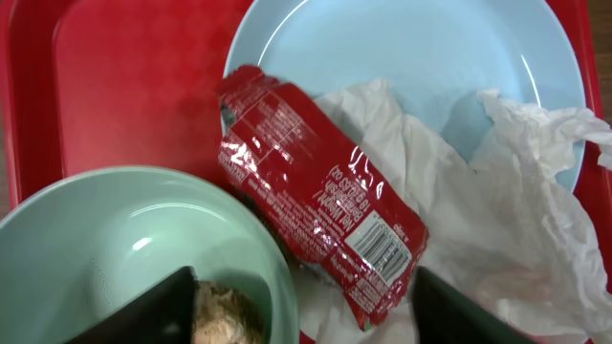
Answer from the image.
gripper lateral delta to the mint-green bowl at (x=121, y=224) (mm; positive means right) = -84
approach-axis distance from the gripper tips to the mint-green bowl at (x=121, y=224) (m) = 0.046
